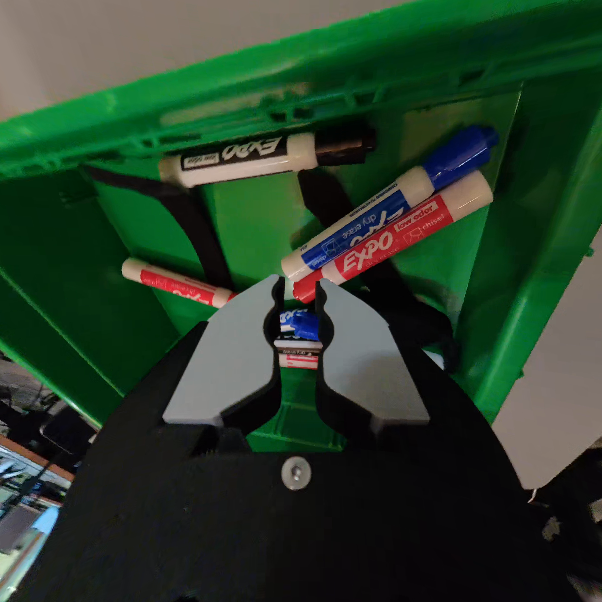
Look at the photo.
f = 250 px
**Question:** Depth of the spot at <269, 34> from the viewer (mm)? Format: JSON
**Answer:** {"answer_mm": 117}

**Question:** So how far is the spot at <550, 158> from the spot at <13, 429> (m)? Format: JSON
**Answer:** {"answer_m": 2.048}

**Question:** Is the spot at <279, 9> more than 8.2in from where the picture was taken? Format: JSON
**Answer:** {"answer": false}

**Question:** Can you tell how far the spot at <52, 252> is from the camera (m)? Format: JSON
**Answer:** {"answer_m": 0.168}

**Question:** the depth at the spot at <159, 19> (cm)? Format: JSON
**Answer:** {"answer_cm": 12.3}

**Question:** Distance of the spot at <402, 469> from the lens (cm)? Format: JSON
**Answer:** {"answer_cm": 5.1}

